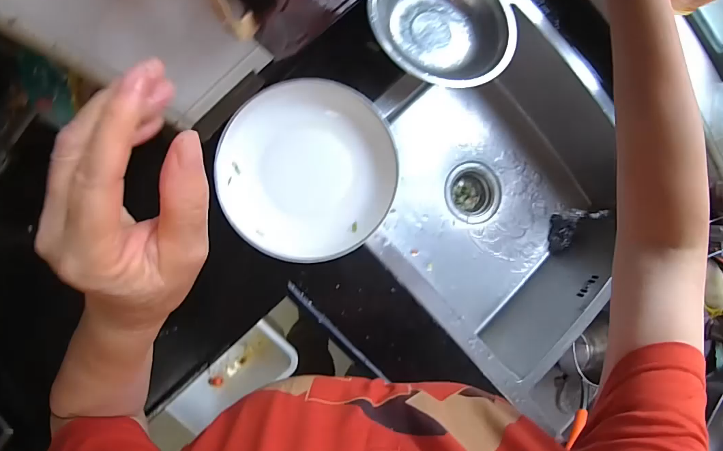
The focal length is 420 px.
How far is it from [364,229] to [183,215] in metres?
0.322

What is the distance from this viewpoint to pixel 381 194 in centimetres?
46.9

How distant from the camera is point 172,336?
19.15 inches

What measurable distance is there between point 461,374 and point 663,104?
0.420m

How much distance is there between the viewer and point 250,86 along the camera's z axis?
0.433 m

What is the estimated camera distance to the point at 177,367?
0.495 m

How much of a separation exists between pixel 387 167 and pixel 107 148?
35.9 cm

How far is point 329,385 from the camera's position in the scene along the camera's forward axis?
35.0 cm

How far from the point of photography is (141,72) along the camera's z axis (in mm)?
131

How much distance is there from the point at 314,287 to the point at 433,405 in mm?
224

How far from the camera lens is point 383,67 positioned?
1.685 ft

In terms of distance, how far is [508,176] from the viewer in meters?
0.737

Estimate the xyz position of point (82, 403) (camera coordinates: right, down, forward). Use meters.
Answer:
(-0.217, 0.141, 0.256)

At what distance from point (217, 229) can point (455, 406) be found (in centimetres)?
33.1

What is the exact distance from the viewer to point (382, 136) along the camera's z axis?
460 millimetres

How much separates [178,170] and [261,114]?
12.53 inches

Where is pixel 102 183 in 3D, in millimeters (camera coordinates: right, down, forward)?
(-91, -16, 127)

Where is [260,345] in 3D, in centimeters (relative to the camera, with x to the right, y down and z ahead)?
(-16.6, 19.9, 66.3)
